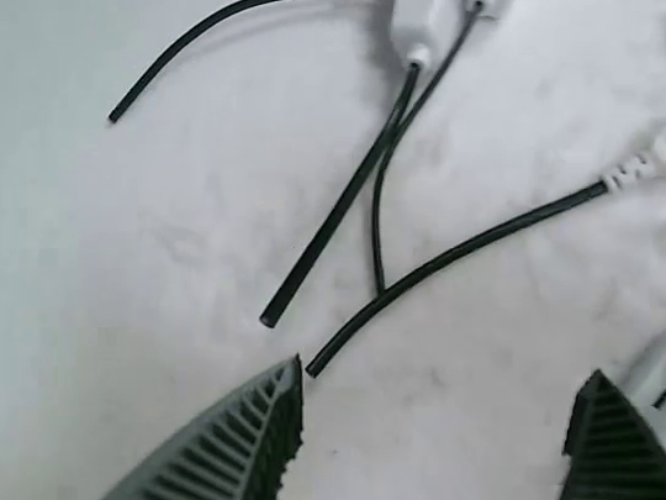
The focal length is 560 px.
| farther object (point (x=320, y=319) | point (x=157, y=470)) | Point (x=320, y=319). |
| far object point (x=107, y=85) vs point (x=202, y=436) | Point (x=107, y=85). |
| true distance point (x=555, y=212) to point (x=107, y=85) | 0.216 m. |
| camera-to-point (x=555, y=212) distance | 0.201 m. |
| point (x=659, y=56) distance to camera | 0.216 m. |
| camera range to point (x=334, y=474) | 0.191 m. |
